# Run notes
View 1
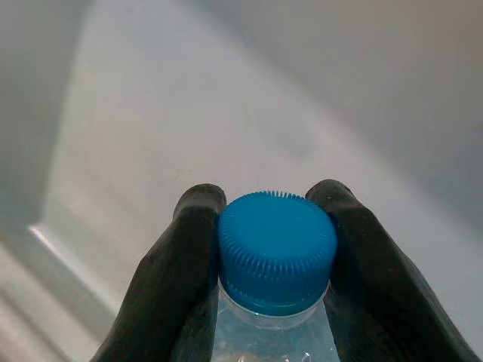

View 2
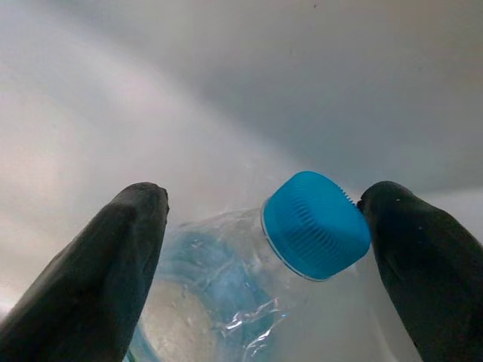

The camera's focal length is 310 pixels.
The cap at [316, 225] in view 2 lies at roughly 3 inches from the camera.
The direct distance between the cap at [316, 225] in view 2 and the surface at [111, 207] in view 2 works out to 2 inches.
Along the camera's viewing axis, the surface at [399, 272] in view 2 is 3 inches out.
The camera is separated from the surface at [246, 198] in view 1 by 3 inches.
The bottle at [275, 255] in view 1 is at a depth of 3 inches.
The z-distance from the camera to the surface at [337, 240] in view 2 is 3 inches.
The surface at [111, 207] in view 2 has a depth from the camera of 3 inches.
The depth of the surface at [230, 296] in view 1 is 3 inches.
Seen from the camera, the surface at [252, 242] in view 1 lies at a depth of 3 inches.
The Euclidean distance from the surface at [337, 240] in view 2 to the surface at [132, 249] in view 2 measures 2 inches.
